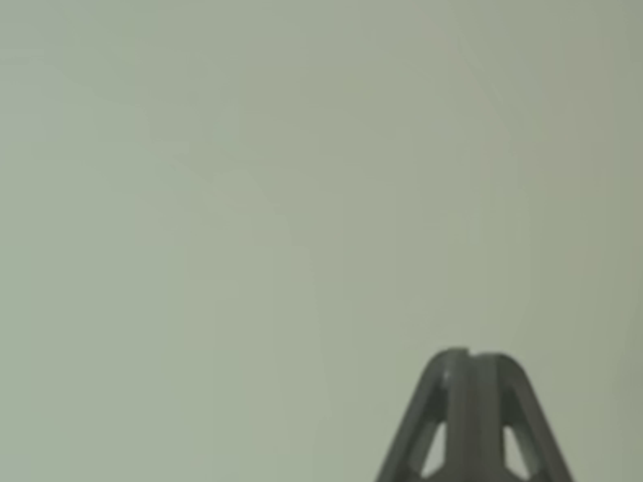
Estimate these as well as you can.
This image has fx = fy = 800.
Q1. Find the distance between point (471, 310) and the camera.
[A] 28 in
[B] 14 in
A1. A

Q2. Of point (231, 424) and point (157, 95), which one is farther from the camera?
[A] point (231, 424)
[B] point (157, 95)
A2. A

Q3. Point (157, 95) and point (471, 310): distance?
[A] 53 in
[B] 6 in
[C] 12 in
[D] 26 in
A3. C

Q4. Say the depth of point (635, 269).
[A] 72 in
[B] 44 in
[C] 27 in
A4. C

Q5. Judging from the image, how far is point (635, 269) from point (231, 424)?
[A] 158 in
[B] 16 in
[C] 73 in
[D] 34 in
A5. B

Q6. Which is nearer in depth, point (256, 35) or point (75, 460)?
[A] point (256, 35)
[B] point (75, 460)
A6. A

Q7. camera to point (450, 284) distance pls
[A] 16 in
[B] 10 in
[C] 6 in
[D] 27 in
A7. D

